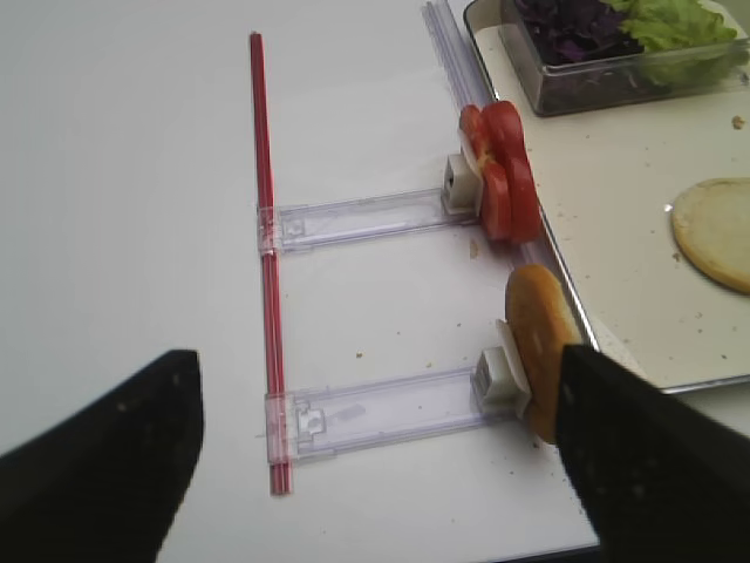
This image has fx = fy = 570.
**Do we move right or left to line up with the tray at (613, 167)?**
right

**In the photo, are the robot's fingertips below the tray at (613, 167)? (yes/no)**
yes

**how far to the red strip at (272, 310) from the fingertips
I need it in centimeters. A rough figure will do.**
24 centimeters

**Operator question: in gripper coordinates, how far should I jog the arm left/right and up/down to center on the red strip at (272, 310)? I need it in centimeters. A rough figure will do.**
6 centimeters left, 9 centimeters down

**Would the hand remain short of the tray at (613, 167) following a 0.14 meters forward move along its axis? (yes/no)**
yes

